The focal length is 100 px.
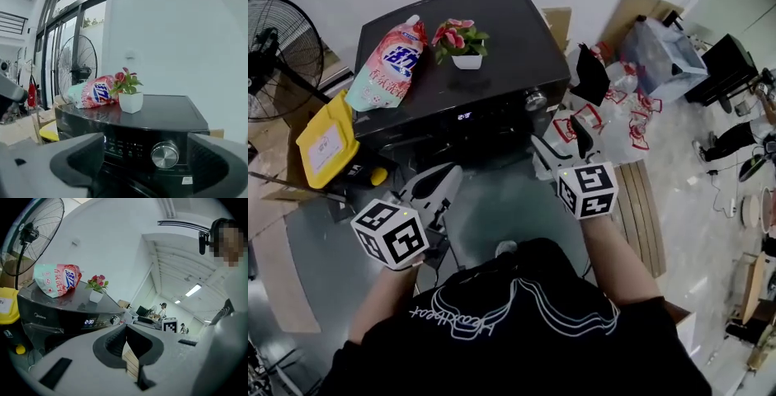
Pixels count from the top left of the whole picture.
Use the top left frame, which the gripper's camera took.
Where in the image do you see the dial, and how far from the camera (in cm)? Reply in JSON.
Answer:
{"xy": [164, 155], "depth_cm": 20.8}

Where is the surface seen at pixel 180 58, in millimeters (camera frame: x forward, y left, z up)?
(806, -525, 383)

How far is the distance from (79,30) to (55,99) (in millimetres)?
1391

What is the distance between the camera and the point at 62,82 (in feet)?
7.271

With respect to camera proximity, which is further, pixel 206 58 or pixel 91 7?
pixel 91 7

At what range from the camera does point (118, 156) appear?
27.8 cm

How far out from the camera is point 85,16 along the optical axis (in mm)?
1671

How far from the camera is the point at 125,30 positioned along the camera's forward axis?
3.282 feet

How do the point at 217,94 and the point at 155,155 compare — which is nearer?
the point at 155,155

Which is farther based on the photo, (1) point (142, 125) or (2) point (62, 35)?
(2) point (62, 35)

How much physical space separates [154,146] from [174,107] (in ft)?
0.693

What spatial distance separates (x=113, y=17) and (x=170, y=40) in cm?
78.0

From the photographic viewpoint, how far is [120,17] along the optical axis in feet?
3.269

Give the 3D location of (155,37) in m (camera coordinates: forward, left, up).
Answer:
(0.872, -0.303, 0.624)

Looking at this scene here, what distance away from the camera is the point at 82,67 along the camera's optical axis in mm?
1091

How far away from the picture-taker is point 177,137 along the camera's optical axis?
0.207 metres

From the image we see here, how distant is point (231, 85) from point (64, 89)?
286.3 centimetres

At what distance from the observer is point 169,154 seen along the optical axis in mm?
204
